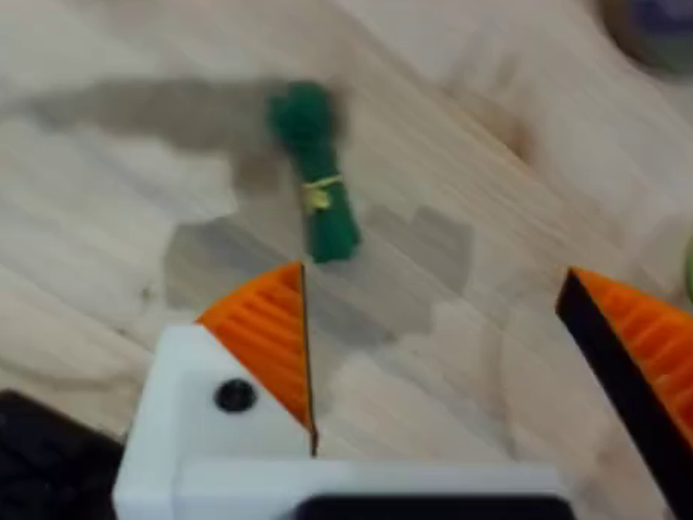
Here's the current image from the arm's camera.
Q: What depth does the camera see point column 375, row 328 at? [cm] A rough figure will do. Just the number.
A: 36
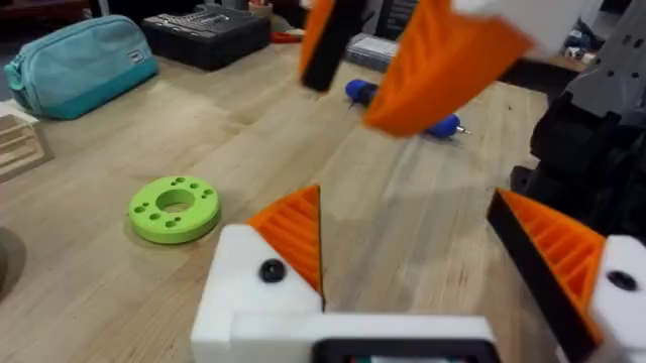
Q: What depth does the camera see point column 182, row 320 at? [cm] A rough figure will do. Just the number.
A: 30
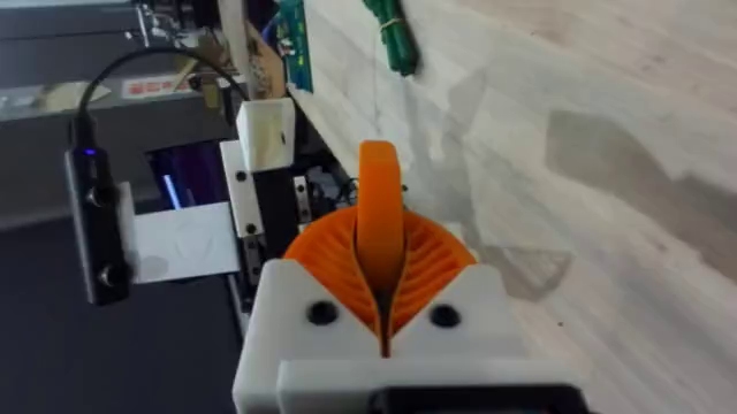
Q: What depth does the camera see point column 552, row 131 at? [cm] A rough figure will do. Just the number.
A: 27
